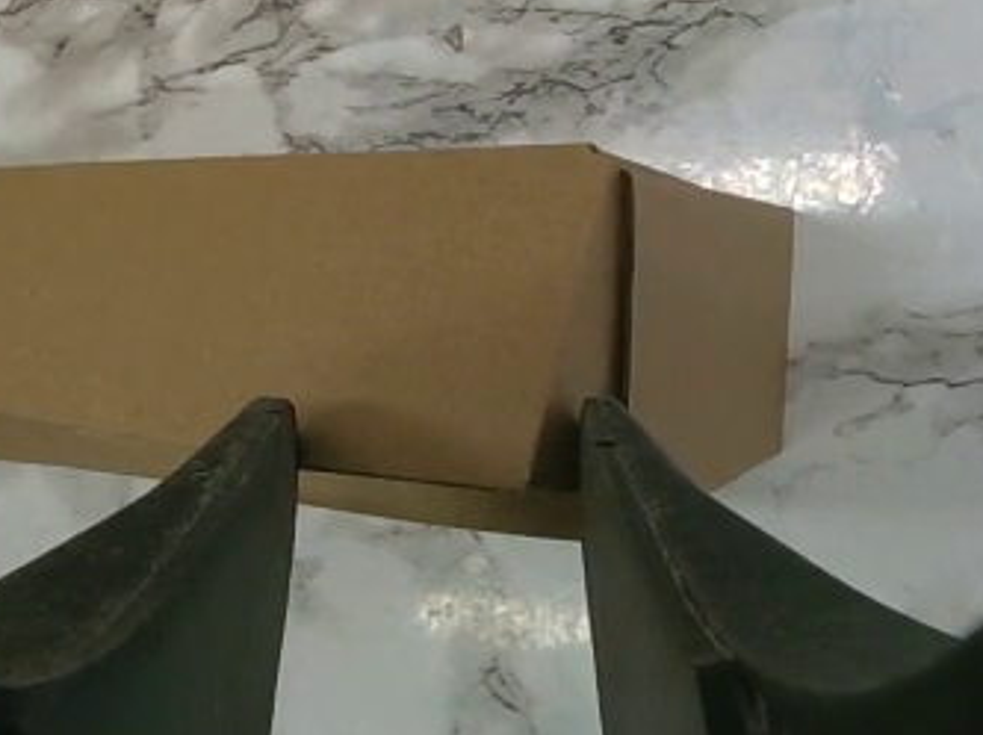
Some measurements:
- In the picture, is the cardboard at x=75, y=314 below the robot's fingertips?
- No.
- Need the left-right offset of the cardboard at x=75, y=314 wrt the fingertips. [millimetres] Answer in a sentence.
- The sideways correction needed to align the end effector with the cardboard at x=75, y=314 is 57 millimetres left.
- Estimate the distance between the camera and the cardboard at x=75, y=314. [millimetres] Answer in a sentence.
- Relative to the camera, the cardboard at x=75, y=314 sits at a depth of 179 millimetres.
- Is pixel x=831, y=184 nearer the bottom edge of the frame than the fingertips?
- No.
